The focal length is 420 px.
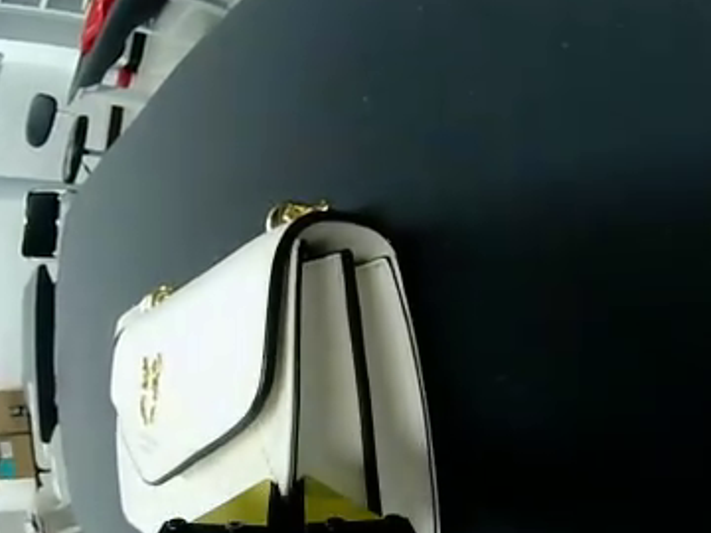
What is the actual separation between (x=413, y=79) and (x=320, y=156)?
61 mm

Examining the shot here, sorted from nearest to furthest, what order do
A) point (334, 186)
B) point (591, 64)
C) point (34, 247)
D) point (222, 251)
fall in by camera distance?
point (591, 64) < point (334, 186) < point (222, 251) < point (34, 247)

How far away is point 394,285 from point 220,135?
19.6 cm

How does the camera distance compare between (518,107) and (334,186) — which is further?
(334,186)

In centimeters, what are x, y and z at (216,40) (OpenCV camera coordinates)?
(-10.8, -19.7, 30.5)

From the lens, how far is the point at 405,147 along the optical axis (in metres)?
0.17

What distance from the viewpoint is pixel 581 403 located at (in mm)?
111

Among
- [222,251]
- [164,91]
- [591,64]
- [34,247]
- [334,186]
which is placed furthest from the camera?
[34,247]

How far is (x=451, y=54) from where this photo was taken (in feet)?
0.51

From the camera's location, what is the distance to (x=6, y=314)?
2.16m

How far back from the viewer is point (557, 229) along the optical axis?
0.406ft

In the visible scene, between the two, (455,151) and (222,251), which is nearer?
(455,151)

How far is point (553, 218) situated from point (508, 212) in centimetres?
1.7

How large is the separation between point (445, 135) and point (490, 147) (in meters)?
0.02

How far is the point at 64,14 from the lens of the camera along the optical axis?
246.5 cm

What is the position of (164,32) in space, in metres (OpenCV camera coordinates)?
(-1.375, -1.903, 2.671)

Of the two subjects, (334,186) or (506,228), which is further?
(334,186)

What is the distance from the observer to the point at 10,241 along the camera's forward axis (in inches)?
88.75

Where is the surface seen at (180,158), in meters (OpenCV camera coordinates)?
(-0.141, -0.093, 0.319)

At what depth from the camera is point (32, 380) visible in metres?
1.30

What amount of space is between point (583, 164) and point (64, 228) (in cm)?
98.6

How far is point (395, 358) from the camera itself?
0.13 metres

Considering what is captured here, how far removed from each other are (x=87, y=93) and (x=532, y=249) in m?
1.43
